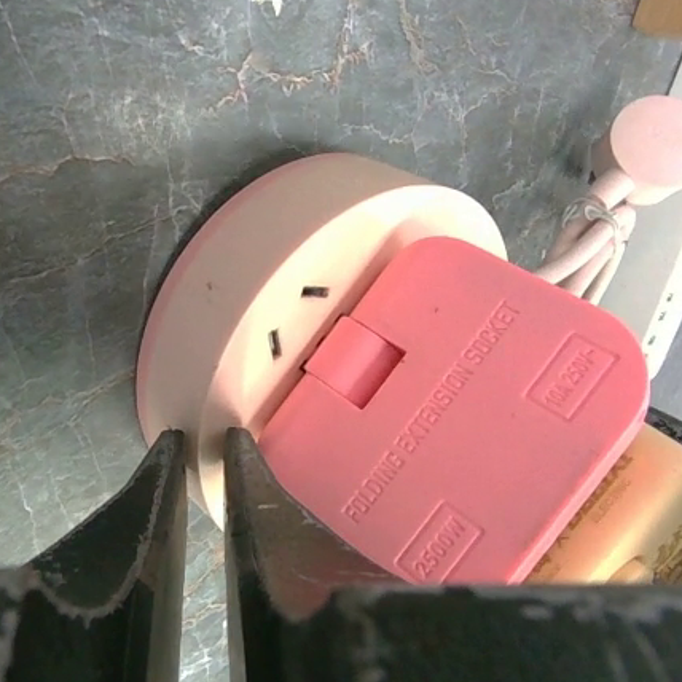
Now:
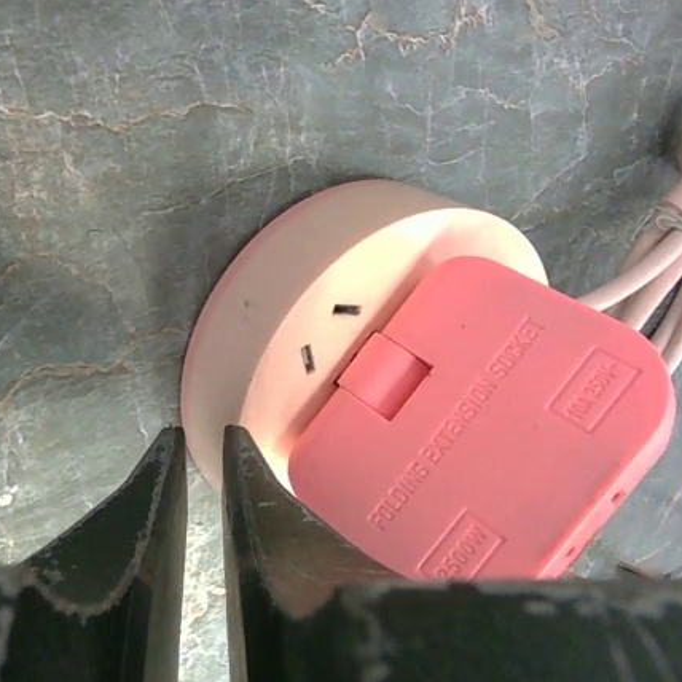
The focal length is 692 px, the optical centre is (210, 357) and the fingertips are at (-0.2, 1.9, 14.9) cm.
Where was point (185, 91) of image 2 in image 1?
[53, 146]
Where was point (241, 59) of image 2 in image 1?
[114, 108]
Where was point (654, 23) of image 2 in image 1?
[523, 54]
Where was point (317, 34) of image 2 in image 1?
[196, 77]
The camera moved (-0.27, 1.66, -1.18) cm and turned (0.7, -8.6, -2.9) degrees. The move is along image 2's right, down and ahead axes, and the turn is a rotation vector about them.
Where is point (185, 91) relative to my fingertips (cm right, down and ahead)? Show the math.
Match in image 1: (53, 146)
Lens distortion: small
Without the rotation = (53, 146) rotated by (-0.7, 8.6, 2.9) degrees = (170, 155)
Disparity in y = 155 - 91 = 64 px
Pixels from centre = 155 - 357 = -202 px
Depth = (focal length * move down - pixels from centre * move ahead) / disparity = (692 * 1.66 - (-202) * (-1.18)) / 64 = (1148.72 - 238.36) / 64 = 910.36 / 64 = 14.2 cm
Right of the camera = (x - centre x) * depth / focal length = (185 - 210) * 14.2 / 692 = -0.5 cm
Down from the camera = (y - centre y) * depth / focal length = (91 - 357) * 14.2 / 692 = -5.5 cm
Offset = (right, down, depth) - fingertips = (-0.5, -5.5, 14.2) - (-0.2, 1.9, 14.9) = (-0.3, -7.4, -0.7) cm
Between the fingers? no
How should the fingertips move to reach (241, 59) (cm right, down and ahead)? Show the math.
Match in image 1: (114, 108)
Lens distortion: small
Without the rotation = (114, 108) rotated by (-0.7, 8.6, 2.9) degrees = (231, 118)
Disparity in y = 118 - 59 = 59 px
Pixels from centre = 118 - 357 = -239 px
Depth = (focal length * move down - pixels from centre * move ahead) / disparity = (692 * 1.66 - (-239) * (-1.18)) / 59 = (1148.72 - 282.02) / 59 = 866.7 / 59 = 14.7 cm
Right of the camera = (x - centre x) * depth / focal length = (241 - 210) * 14.7 / 692 = 0.7 cm
Down from the camera = (y - centre y) * depth / focal length = (59 - 357) * 14.7 / 692 = -6.3 cm
Offset = (right, down, depth) - fingertips = (0.7, -6.3, 14.7) - (-0.2, 1.9, 14.9) = (0.9, -8.2, -0.2) cm
Between the fingers? no
